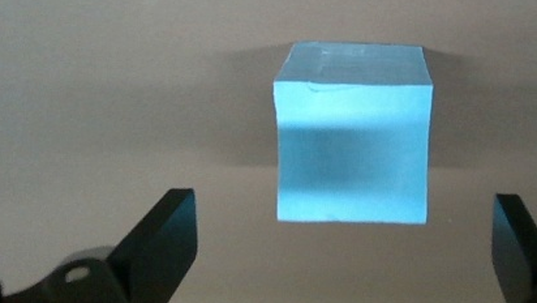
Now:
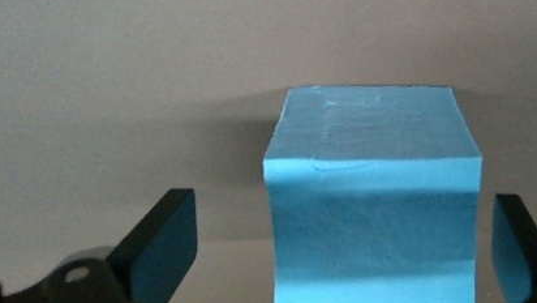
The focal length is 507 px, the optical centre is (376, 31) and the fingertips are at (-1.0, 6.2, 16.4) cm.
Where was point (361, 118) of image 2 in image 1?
[348, 62]
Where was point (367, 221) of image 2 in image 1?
[348, 131]
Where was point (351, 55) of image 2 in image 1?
[345, 23]
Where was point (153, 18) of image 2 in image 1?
out of view
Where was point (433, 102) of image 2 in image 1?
[405, 55]
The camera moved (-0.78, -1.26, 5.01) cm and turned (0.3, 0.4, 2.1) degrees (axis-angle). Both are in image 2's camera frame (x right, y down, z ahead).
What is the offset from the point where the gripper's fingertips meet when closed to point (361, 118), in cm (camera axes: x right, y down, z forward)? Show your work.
In image 1: (348, 62)
Lens distortion: small
Without the rotation = (348, 62) rotated by (-0.3, -0.4, -2.1) degrees = (346, 66)
Parallax in y = 66 - 118 = -52 px
Pixels from centre = 66 - 31 = 35 px
Depth = (focal length * move down - pixels from centre * move ahead) / parallax = (507 * (-1.26) - 35 * 5.01) / (-52) = (-638.82 - 175.35) / (-52) = -814.17 / (-52) = 15.7 cm
Right of the camera = (x - centre x) * depth / focal length = (361 - 376) * 15.7 / 507 = -0.5 cm
Down from the camera = (y - centre y) * depth / focal length = (118 - 31) * 15.7 / 507 = 2.7 cm
From the fingertips = (right, down, depth) - fingertips = (-0.5, 2.7, 15.7) - (-1.0, 6.2, 16.4) = (0.5, -3.5, -0.7) cm
Between the fingers? no
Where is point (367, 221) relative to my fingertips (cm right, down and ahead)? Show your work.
In image 1: (348, 131)
Lens distortion: small
Without the rotation = (348, 131) rotated by (-0.3, -0.4, -2.1) degrees = (348, 135)
Parallax in y = 135 - 221 = -86 px
Pixels from centre = 135 - 31 = 104 px
Depth = (focal length * move down - pixels from centre * move ahead) / parallax = (507 * (-1.26) - 104 * 5.01) / (-86) = (-638.82 - 521.04) / (-86) = -1159.86 / (-86) = 13.5 cm
Right of the camera = (x - centre x) * depth / focal length = (367 - 376) * 13.5 / 507 = -0.2 cm
Down from the camera = (y - centre y) * depth / focal length = (221 - 31) * 13.5 / 507 = 5.1 cm
From the fingertips = (right, down, depth) - fingertips = (-0.2, 5.1, 13.5) - (-1.0, 6.2, 16.4) = (0.8, -1.1, -2.9) cm
Between the fingers? maybe
